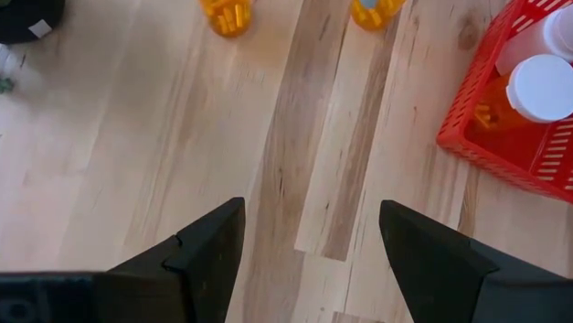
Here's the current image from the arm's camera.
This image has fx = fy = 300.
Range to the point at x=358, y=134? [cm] 25 cm
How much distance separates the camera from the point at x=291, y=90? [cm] 25 cm
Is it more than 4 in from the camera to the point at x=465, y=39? yep
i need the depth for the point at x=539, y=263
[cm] 25 cm
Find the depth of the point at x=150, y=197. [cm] 24 cm
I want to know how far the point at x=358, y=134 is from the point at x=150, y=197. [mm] 179 mm
